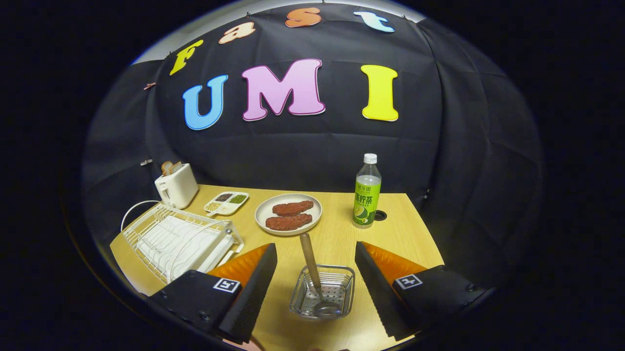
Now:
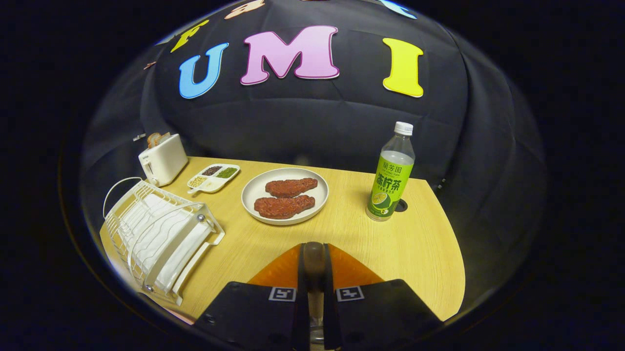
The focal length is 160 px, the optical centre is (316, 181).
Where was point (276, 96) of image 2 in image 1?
[274, 131]
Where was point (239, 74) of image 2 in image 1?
[241, 109]
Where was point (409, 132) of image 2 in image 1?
[374, 161]
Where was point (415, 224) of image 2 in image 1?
[394, 229]
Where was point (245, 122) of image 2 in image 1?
[249, 155]
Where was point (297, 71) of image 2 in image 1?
[290, 108]
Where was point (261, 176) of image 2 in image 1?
[268, 201]
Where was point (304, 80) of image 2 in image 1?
[297, 116]
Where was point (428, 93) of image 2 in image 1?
[403, 115]
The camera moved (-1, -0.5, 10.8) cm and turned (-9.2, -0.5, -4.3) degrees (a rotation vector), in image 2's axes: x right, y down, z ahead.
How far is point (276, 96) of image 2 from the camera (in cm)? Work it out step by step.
In image 1: (274, 131)
Lens distortion: too large to triangulate
Estimated depth ≈ 45.1 cm
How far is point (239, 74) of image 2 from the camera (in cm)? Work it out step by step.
In image 1: (241, 109)
Lens distortion: too large to triangulate
Estimated depth ≈ 39.5 cm
